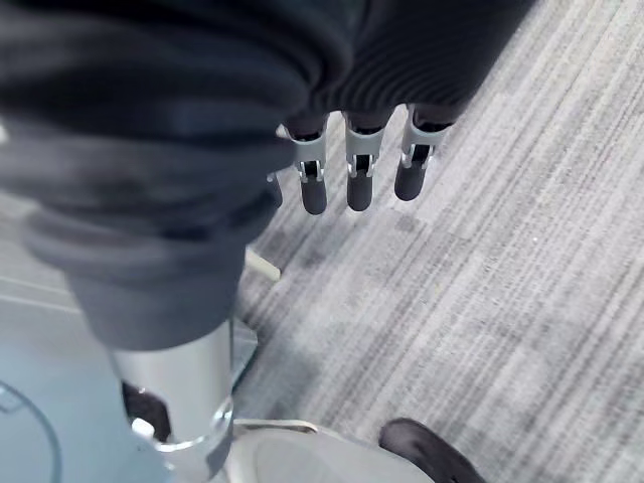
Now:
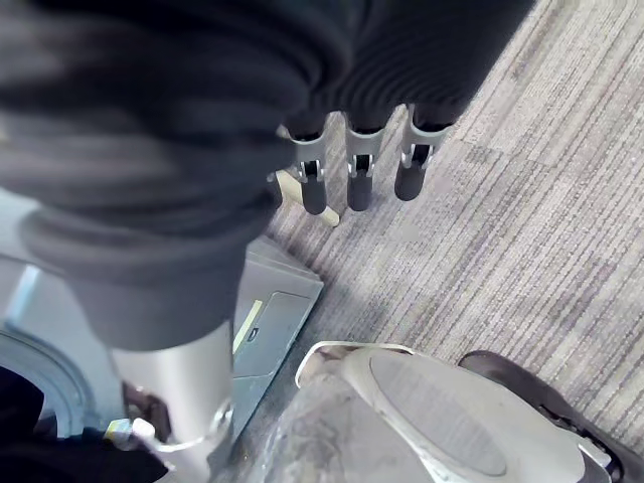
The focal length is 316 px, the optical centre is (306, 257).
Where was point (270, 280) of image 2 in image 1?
hidden
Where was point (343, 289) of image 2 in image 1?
[279, 347]
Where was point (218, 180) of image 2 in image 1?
on the gripper
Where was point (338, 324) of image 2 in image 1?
[272, 385]
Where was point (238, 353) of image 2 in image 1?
hidden
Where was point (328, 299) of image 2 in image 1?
[263, 357]
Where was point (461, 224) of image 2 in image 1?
[390, 288]
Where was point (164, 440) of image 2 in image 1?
on the gripper
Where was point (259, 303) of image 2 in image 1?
hidden
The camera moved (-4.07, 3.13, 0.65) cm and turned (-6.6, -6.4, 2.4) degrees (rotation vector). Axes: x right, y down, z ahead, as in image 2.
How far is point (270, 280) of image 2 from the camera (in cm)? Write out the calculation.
In image 1: hidden, so can't triangulate
Depth by eye ≈ 41.8 cm
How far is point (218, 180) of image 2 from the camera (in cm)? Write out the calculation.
In image 1: it moves with the camera, so can't triangulate
Depth by eye ≈ 5.2 cm
